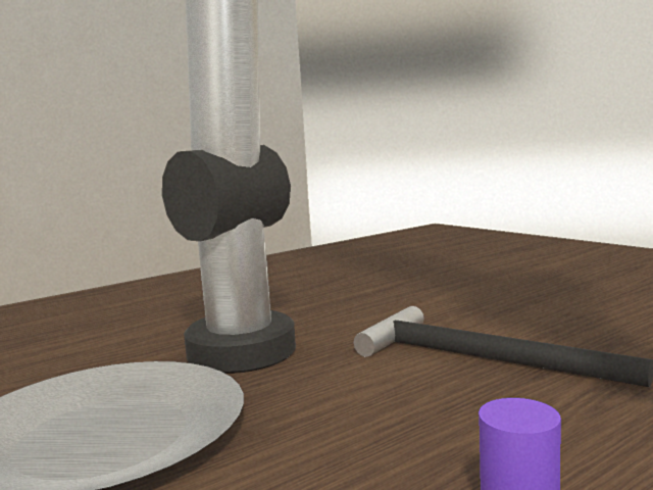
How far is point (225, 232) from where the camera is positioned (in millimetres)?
644

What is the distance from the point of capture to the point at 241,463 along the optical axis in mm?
470

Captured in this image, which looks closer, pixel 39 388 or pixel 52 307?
pixel 39 388

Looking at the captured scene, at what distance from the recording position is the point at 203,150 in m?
0.630

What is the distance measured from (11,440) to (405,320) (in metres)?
0.413

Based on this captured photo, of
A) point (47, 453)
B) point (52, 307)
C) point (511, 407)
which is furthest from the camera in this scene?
point (52, 307)

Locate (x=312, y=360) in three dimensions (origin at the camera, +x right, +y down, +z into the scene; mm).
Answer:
(-15, 124, 671)

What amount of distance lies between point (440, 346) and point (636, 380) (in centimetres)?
19.1

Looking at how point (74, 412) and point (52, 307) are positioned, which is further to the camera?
point (52, 307)

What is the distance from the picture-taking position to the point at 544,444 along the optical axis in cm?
36.2

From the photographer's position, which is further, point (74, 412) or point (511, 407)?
point (74, 412)

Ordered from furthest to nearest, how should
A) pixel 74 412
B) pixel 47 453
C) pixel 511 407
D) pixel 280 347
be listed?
pixel 280 347 → pixel 74 412 → pixel 47 453 → pixel 511 407

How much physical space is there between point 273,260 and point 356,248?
17.9 cm

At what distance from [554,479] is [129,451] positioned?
31.6 cm

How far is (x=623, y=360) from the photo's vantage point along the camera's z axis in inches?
21.97

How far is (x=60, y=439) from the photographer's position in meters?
0.519

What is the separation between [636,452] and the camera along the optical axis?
17.76 inches

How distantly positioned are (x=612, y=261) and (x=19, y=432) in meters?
0.892

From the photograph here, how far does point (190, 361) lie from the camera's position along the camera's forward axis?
672mm

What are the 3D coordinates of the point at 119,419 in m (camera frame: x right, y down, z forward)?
(-0.182, 0.153, 0.550)

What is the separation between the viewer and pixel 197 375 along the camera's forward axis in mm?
604

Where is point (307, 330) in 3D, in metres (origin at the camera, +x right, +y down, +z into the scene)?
(-0.023, 0.106, 0.774)

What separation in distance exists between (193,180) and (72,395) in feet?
0.775
